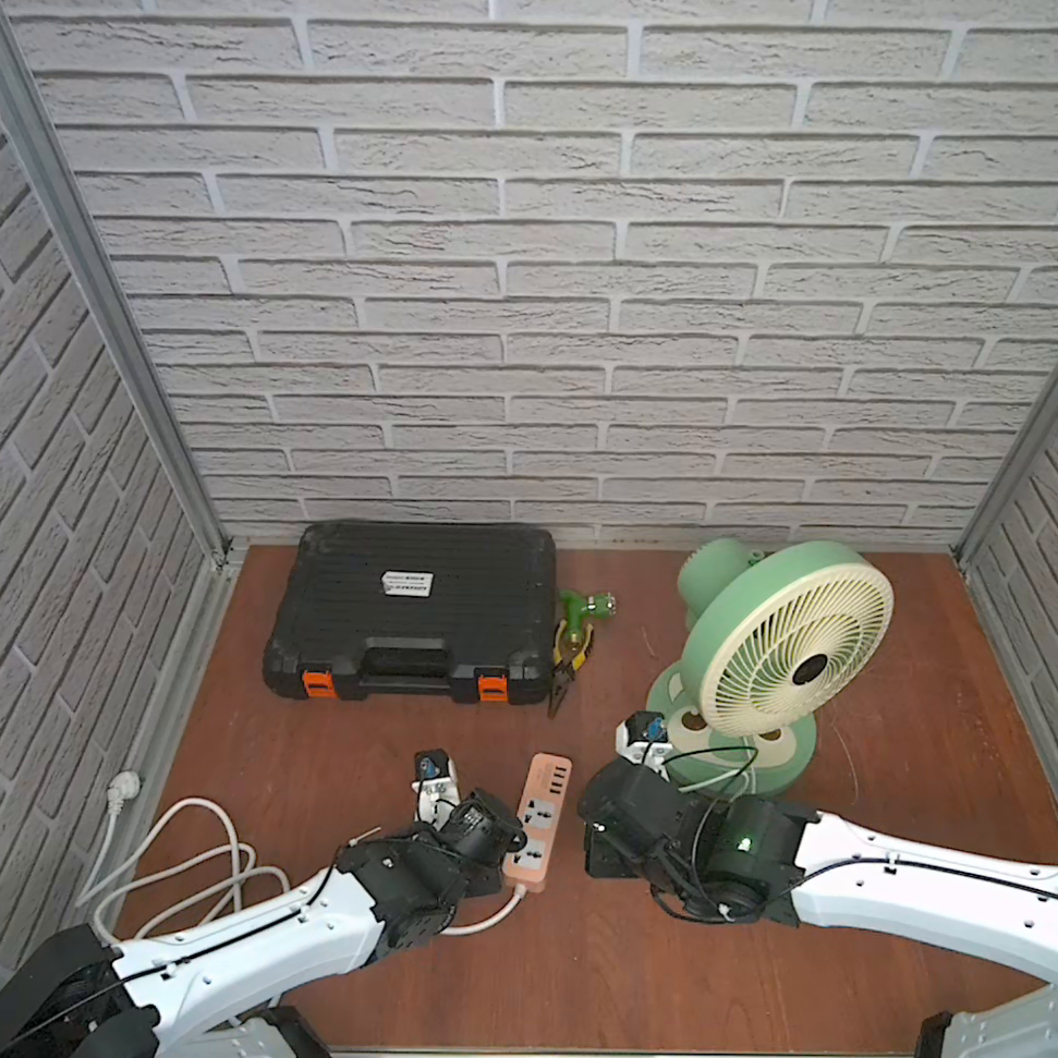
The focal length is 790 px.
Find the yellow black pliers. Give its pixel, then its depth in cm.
(564, 668), 107.0 cm
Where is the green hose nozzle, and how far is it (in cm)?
(600, 607), 111.5 cm
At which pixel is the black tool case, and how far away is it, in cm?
(389, 610), 105.5 cm
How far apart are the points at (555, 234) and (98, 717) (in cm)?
79.1
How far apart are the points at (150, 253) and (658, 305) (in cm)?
60.3
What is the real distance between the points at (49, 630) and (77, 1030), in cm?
51.3
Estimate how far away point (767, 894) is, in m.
0.528
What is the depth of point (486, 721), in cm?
103.2
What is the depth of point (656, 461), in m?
1.152
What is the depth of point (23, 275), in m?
0.812
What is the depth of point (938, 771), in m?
0.995
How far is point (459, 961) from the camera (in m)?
0.846
